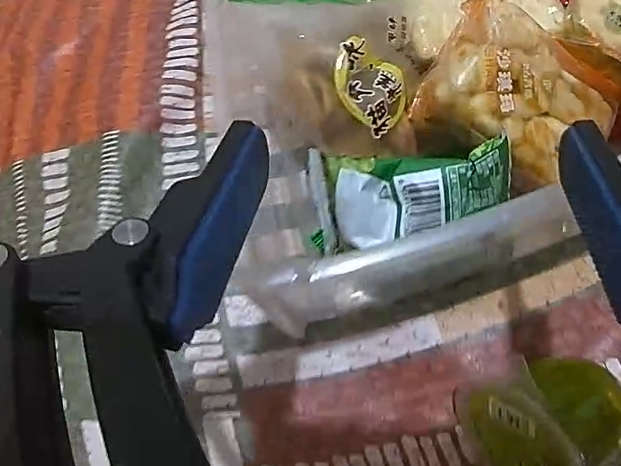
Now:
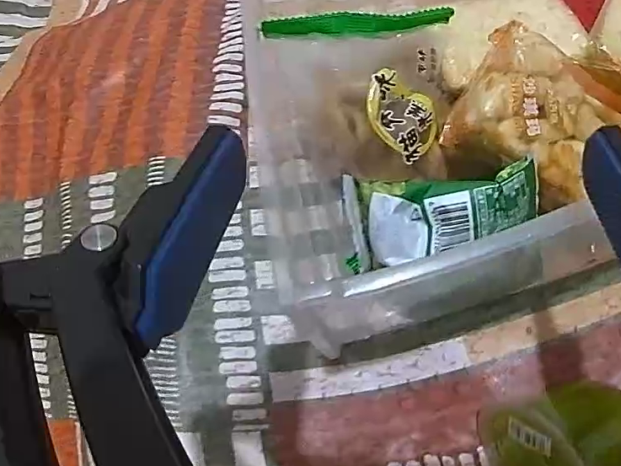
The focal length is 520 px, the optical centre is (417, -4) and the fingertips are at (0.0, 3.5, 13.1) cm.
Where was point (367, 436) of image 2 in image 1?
[342, 418]
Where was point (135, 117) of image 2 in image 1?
[87, 90]
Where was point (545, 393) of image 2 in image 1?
[527, 372]
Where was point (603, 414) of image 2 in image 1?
[585, 391]
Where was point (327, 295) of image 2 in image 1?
[293, 278]
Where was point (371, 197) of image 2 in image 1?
[338, 174]
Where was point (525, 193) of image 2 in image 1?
[498, 172]
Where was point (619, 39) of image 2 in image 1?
[597, 13]
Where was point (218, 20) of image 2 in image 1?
out of view
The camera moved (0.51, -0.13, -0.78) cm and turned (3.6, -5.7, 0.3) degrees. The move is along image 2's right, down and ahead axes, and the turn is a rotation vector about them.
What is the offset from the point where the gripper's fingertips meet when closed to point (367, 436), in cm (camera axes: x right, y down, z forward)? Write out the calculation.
Match in image 1: (342, 418)
Lens distortion: too large to triangulate
Depth by eye ≈ 13.3 cm
Right of the camera ≈ -1.7 cm
Down from the camera ≈ 15.5 cm
From the fingertips = (right, down, depth) - fingertips = (-1.7, 15.5, 13.3) - (0.0, 3.5, 13.1) = (-1.7, 12.0, 0.2) cm
Would the fingertips close on that exact spot? no
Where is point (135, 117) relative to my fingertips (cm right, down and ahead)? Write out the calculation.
Match in image 1: (87, 90)
Lens distortion: too large to triangulate
Depth by eye ≈ 23.2 cm
Right of the camera ≈ -14.4 cm
Down from the camera ≈ 6.2 cm
From the fingertips = (right, down, depth) - fingertips = (-14.4, 6.2, 23.2) - (0.0, 3.5, 13.1) = (-14.4, 2.7, 10.1) cm
Would the fingertips close on that exact spot? no
